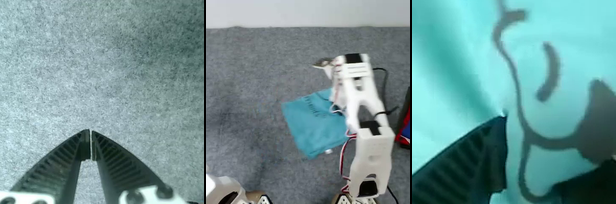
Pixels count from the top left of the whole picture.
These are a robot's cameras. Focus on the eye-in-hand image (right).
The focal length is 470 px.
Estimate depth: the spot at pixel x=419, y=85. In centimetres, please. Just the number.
16.3
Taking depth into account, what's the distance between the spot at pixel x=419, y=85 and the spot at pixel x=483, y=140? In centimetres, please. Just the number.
4.9
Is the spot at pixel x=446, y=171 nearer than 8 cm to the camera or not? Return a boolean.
False
